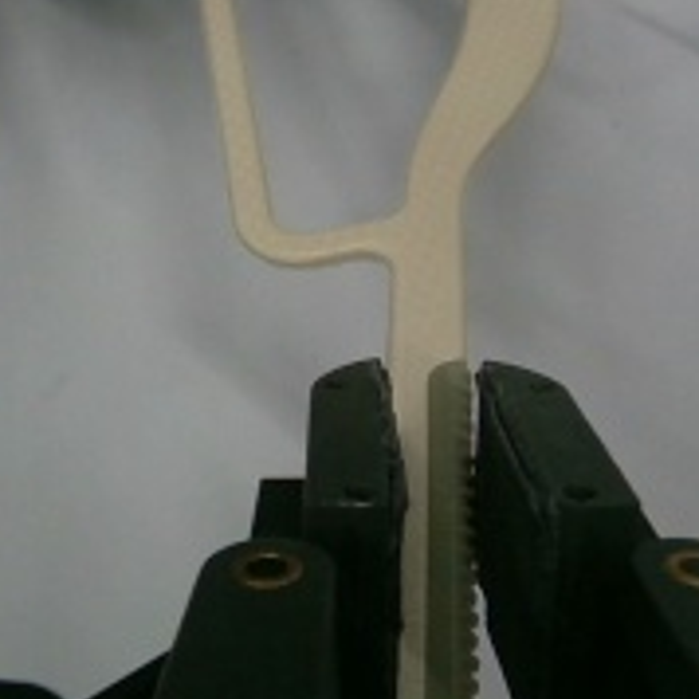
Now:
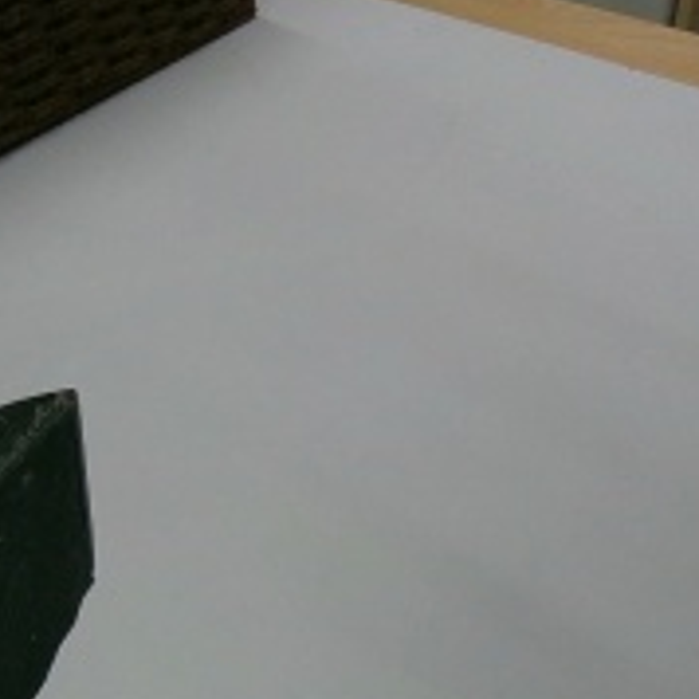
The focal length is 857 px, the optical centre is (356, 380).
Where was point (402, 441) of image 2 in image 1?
[659, 13]
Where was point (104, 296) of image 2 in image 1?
out of view
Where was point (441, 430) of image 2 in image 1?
out of view
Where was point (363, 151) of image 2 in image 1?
out of view
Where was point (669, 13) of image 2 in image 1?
out of view
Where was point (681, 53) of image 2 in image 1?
out of view
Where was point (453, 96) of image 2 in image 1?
out of view
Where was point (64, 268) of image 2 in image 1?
out of view
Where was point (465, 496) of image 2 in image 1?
out of view
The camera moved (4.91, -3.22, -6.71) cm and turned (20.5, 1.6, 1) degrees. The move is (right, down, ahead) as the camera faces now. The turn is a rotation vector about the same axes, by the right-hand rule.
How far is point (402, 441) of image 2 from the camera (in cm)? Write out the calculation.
Same point in image 1: (659, 13)
Lens distortion: small
Without the rotation = (659, 13) rotated by (-20.5, -1.6, -1) degrees = (606, 337)
Parallax in x = 606 - 402 = 204 px
Pixels from centre = 606 - 356 = 250 px
Depth = (focal length * move right - pixels from centre * move ahead) / parallax = (857 * 4.91 - 250 * (-6.71)) / 204 = (4207.87 - (-1677.5)) / 204 = 5885.37 / 204 = 28.8 cm
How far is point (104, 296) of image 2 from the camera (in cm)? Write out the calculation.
Same point in image 1: out of view, so can't triangulate
Estimated depth: about 34.9 cm
